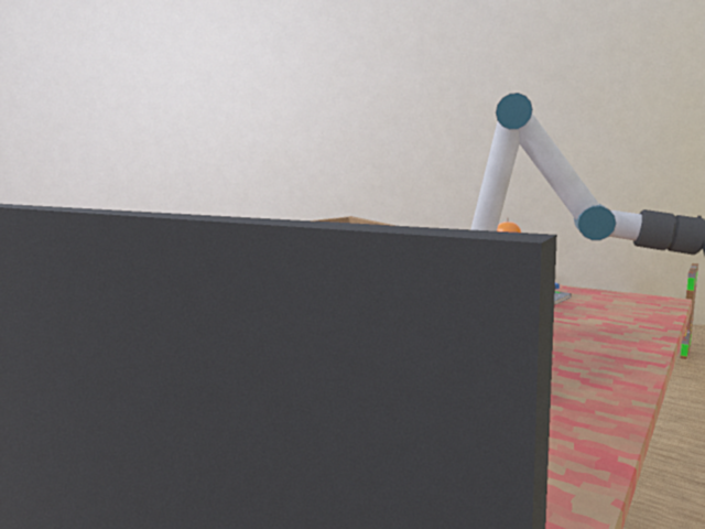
Of the two, the spot at pixel (x=672, y=314) and the spot at pixel (x=546, y=174), the farther is the spot at pixel (x=672, y=314).
Of the two, the spot at pixel (x=572, y=289) and the spot at pixel (x=620, y=328), the farther is the spot at pixel (x=572, y=289).
Of the two, the spot at pixel (x=619, y=227) and the spot at pixel (x=559, y=315), the farther is the spot at pixel (x=559, y=315).
The depth of the spot at pixel (x=579, y=207) is 35 inches.
